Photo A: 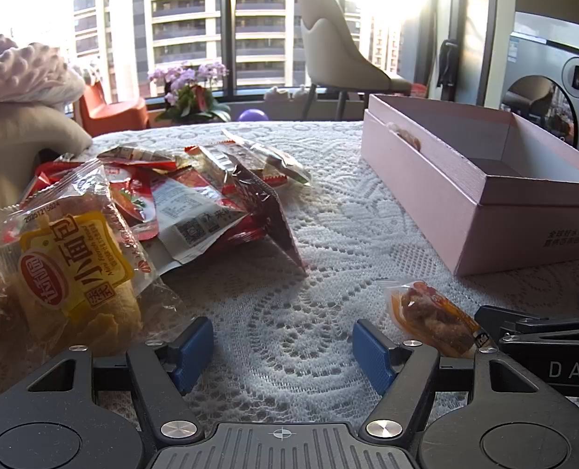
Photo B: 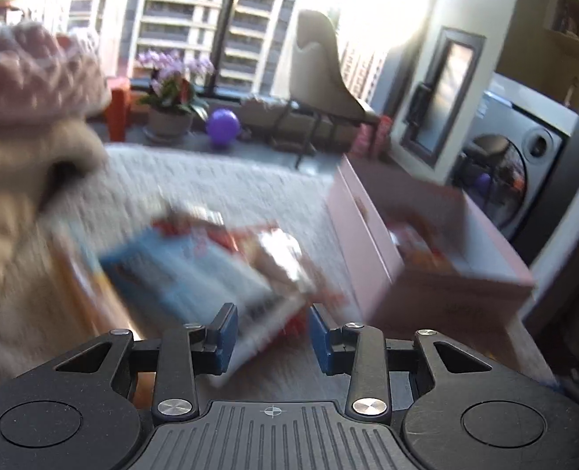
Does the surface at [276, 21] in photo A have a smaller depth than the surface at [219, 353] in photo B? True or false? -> False
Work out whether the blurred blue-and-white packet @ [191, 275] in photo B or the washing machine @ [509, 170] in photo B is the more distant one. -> washing machine
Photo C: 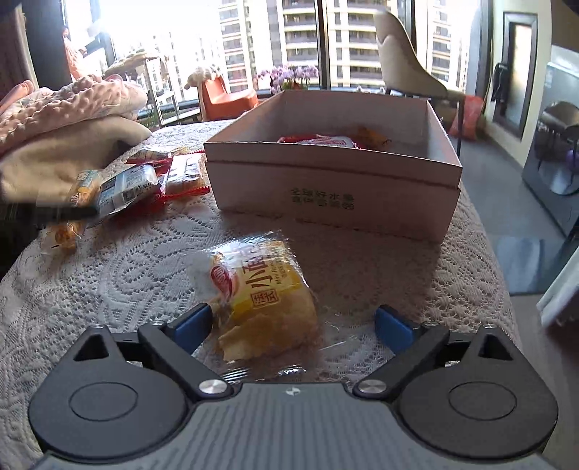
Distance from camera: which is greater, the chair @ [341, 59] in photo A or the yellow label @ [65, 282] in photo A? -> chair
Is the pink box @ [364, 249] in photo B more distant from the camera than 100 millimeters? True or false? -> True
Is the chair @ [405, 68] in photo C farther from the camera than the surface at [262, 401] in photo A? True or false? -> True
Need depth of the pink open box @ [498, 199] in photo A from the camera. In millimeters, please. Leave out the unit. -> 171
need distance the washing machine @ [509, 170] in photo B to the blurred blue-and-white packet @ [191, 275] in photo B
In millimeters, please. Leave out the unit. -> 1715
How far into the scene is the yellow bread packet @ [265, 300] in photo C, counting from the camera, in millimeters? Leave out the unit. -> 126
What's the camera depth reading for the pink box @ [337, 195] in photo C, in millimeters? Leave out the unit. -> 195
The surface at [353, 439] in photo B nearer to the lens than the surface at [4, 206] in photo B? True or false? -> True
